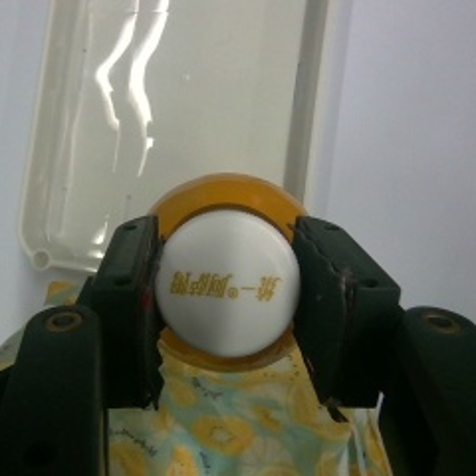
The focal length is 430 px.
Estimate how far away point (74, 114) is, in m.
0.35
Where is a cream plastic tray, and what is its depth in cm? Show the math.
Location: (169, 94)
Opposite edges: (32, 135), (306, 135)
Size in the image = 306 - 32 = 274 px
Real size ≈ 20.6 cm
Distance from the camera = focal length * real size / size in the image = 430 * 20.6 / 274 = 32.3 cm
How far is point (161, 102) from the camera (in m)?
0.34
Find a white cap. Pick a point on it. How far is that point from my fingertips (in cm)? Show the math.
Where the fingertips would meet: pixel (224, 246), depth ≈ 11.2 cm
White cap: pixel (229, 274), depth ≈ 9.3 cm
Ahead = object depth - fingertip depth = 9.3 - 11.2 = -1.9 cm
Right of the fingertips ≈ -0.1 cm
Down from the fingertips ≈ 0.6 cm
Total distance = sqrt(ahead^2 + right^2 + down^2) = sqrt((-1.9)^2 + (-0.1)^2 + 0.6^2) = 2.0 cm
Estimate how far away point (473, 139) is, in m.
0.30
